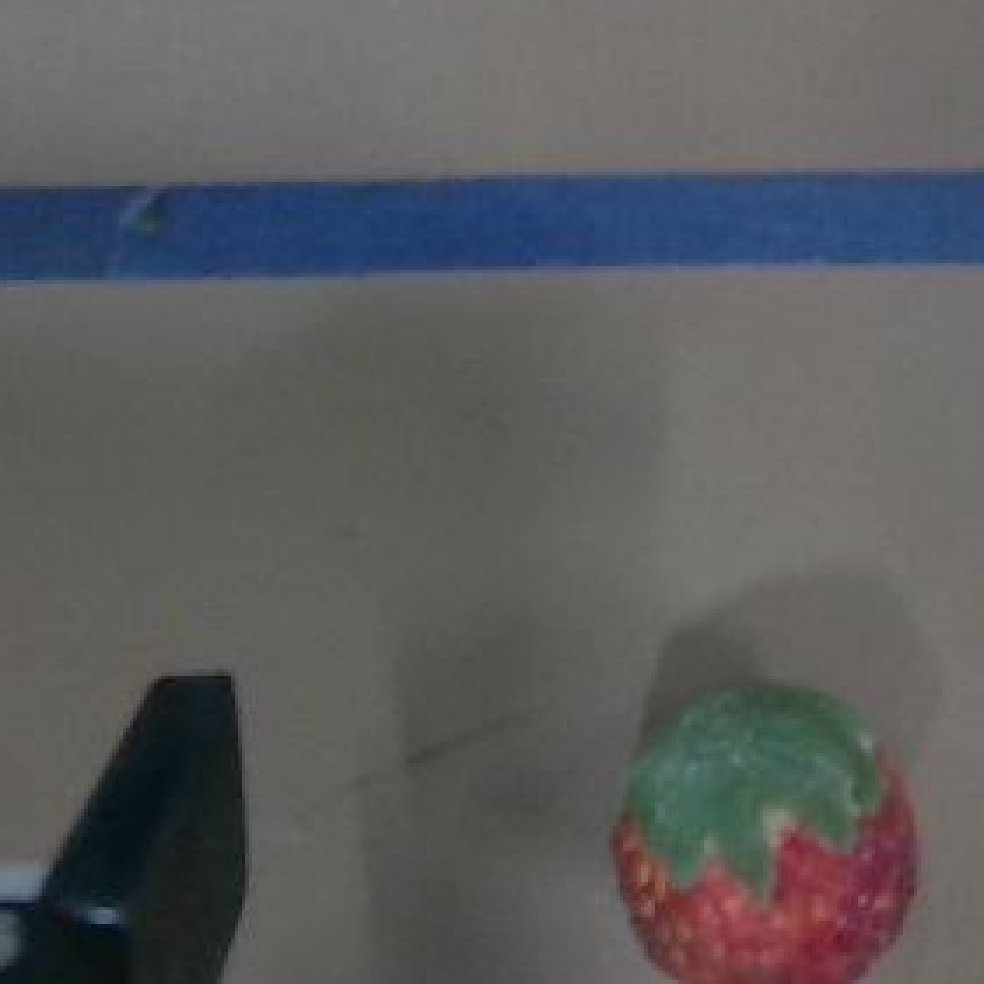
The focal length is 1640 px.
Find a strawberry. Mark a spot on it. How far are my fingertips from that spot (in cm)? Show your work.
Where the fingertips would meet: pixel (685, 743), depth ≈ 15.9 cm
Strawberry: pixel (768, 849), depth ≈ 15.9 cm
Forward = object depth − fingertip depth = 15.9 − 15.9 = 0.0 cm
Right of the fingertips ≈ 0.8 cm
Down from the fingertips ≈ 1.0 cm
Total distance = √(forward² + right² + down²) = √(0.0² + 0.8² + 1.0²) = 1.3 cm
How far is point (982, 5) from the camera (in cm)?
16.0
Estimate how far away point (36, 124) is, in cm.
16.0
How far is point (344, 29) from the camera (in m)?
0.158
